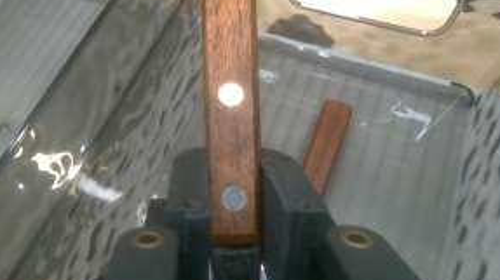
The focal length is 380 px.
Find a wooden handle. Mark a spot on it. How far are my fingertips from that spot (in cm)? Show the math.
Where the fingertips would meet: at (227, 175), depth ≈ 11.2 cm
Wooden handle: at (232, 124), depth ≈ 8.4 cm
Forward = object depth - fingertip depth = 8.4 - 11.2 = -2.8 cm
Right of the fingertips ≈ -0.1 cm
Down from the fingertips ≈ -1.3 cm
Total distance = √(forward² + right² + down²) = √((-2.8)² + (-0.1)² + (-1.3)²) = 3.1 cm
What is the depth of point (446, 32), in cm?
19.5
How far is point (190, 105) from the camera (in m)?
0.225
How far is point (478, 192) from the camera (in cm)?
17.5
